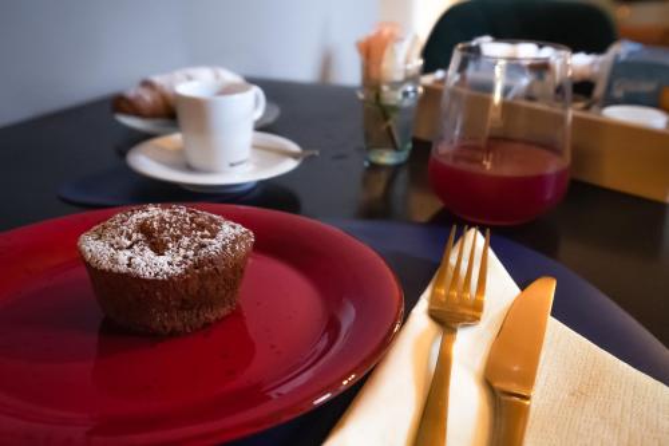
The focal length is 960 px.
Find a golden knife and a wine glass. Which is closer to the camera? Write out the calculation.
Golden knife: pixel (518, 360), depth ~ 47.9 cm
Wine glass: pixel (503, 131), depth ~ 63.7 cm
Compare the depths: 47.9 < 63.7
Closer: golden knife
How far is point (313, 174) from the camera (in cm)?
71.7
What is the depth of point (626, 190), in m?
0.690
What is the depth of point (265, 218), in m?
0.571
